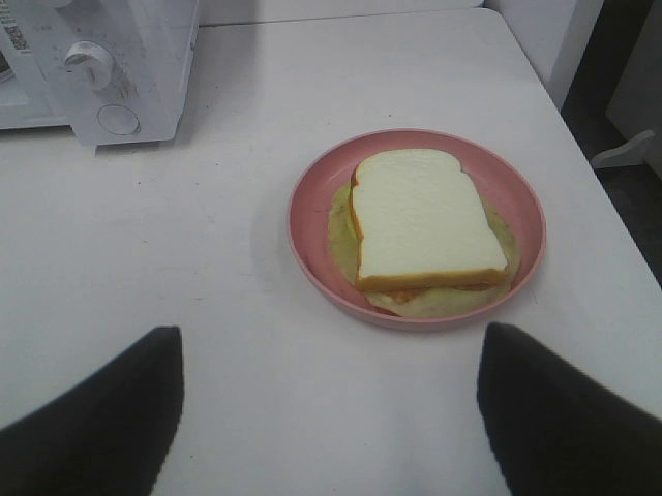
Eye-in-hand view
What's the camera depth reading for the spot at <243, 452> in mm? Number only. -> 339
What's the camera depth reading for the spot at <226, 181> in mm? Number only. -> 500
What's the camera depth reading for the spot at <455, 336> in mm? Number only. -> 385
